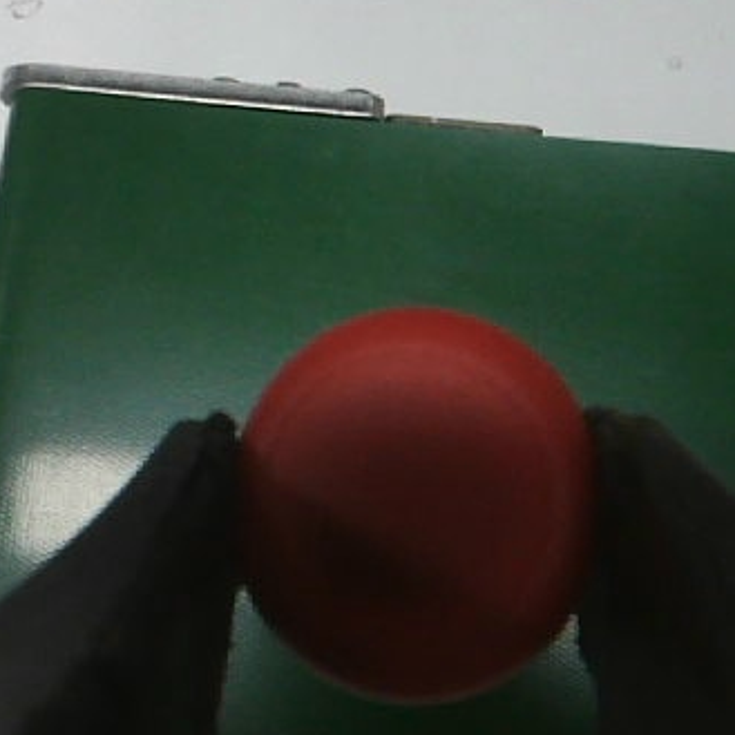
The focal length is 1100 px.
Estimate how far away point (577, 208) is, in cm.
22.5
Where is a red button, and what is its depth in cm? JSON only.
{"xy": [416, 479], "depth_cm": 10.7}
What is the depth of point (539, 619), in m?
0.11
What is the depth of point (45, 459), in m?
0.21
